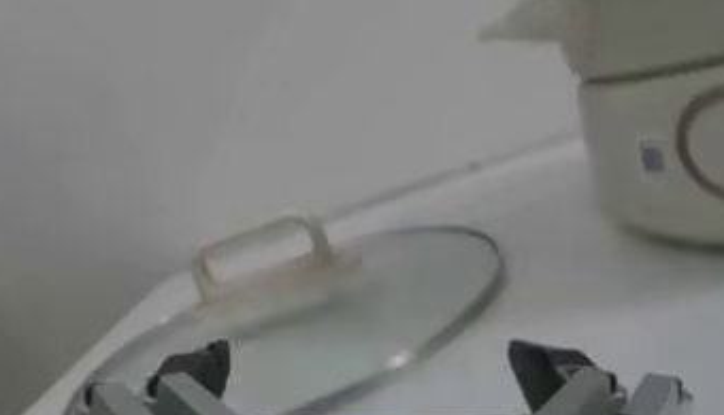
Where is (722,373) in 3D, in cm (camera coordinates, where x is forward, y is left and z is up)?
(24.8, -12.4, -5.7)

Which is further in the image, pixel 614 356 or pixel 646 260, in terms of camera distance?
pixel 646 260

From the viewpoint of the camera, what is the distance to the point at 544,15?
1.143 feet

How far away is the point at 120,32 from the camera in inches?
29.17

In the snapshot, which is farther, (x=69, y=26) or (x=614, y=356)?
(x=69, y=26)

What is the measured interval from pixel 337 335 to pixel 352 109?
1.260ft

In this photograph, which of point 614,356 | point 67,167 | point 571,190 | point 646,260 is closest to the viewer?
point 614,356

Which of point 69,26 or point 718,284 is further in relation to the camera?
point 69,26

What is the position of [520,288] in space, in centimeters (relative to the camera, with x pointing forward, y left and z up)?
(37.7, -8.3, -4.3)

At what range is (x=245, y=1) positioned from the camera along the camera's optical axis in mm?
725

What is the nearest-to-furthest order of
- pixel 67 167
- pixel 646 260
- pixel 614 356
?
pixel 614 356 → pixel 646 260 → pixel 67 167

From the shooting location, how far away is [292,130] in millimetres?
755

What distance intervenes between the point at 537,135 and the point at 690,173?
0.427m

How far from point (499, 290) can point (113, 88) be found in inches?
21.24

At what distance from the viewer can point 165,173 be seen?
30.56 inches

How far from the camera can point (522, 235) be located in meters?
0.457

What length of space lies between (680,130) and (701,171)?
0.78 inches

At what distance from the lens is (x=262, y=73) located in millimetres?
742

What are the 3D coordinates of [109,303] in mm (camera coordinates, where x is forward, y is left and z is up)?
(819, 300, -113)

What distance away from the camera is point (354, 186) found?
0.766 m

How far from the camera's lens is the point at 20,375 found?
0.851 metres

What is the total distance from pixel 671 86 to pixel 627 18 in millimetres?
36

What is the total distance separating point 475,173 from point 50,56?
47.9 cm
